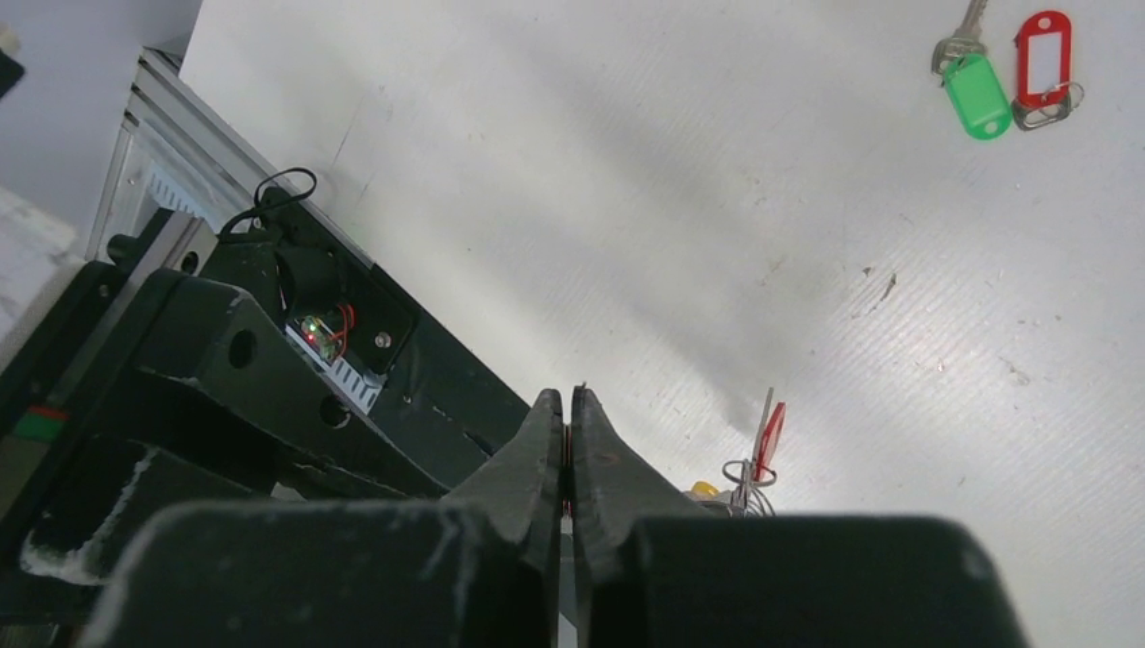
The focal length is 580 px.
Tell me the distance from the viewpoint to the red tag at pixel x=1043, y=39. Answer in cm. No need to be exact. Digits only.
30

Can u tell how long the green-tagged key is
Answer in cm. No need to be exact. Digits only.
5

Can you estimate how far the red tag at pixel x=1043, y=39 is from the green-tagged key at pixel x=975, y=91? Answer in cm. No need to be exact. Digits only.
4

